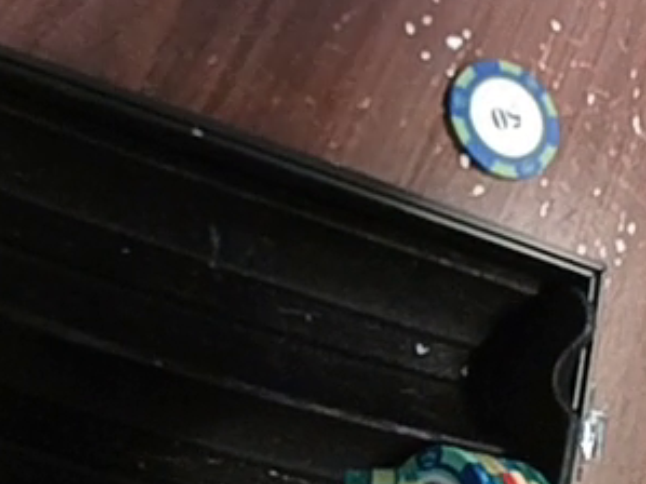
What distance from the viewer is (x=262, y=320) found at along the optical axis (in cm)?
18.1

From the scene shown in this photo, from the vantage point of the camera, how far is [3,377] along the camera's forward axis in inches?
6.22

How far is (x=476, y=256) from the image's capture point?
18.1 cm

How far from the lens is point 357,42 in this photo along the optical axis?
8.43 inches

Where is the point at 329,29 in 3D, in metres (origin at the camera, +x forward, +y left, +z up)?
(0.212, -0.002, 0.064)

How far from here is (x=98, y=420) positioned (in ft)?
0.54

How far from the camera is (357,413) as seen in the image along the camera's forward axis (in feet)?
0.58

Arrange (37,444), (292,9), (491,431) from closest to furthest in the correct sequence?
(37,444)
(491,431)
(292,9)

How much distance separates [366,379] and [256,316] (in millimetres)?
32

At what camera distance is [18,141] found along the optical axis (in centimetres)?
16.3

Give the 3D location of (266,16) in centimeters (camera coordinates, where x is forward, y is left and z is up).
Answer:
(20.7, 1.7, 6.6)

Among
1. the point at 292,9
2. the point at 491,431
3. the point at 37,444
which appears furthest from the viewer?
the point at 292,9

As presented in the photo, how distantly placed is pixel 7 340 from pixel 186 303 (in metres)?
0.04

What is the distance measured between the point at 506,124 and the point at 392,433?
0.10 m

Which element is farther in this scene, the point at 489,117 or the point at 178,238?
the point at 489,117

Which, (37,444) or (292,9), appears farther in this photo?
(292,9)

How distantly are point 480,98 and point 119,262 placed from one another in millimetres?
120

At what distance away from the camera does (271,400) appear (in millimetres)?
161

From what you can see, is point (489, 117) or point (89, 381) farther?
point (489, 117)

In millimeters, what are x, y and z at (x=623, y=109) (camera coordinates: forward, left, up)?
(241, -107, 47)

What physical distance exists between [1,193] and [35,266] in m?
0.02

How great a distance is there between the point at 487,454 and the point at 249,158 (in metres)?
0.09

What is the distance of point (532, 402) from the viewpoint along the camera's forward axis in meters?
0.18
